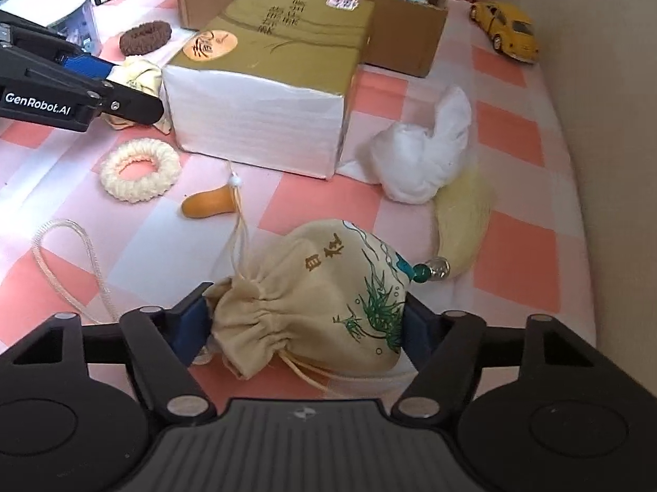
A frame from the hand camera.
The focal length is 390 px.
Operator: Would the centre of the photo get closer to the yellow toy car if the yellow toy car were nudged slightly leftward?
Robot: yes
Operator: For a grab at the centre of this view, which way should the robot correct to get the yellow toy car, right or left?
Robot: right
Operator: A horizontal line sweeps down the photo from the top edge. Which of the cream drawstring pouch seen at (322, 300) or the yellow toy car does it touch first?
Robot: the yellow toy car
